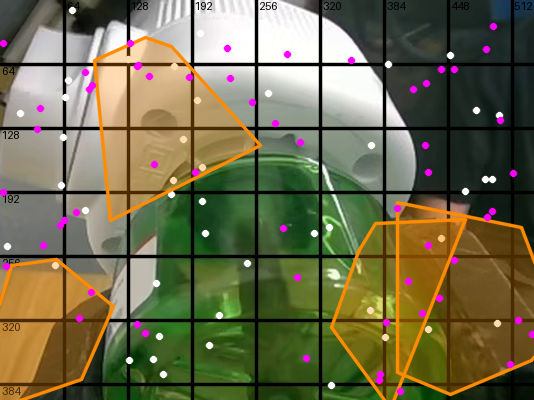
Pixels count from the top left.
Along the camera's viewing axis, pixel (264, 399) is 73 millimetres out.
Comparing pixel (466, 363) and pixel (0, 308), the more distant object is pixel (0, 308).
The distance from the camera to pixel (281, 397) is 73 millimetres.
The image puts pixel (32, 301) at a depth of 454 millimetres.
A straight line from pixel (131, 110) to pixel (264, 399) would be 44 millimetres long.
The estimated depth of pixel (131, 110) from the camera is 85 millimetres.
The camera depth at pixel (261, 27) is 92 millimetres.
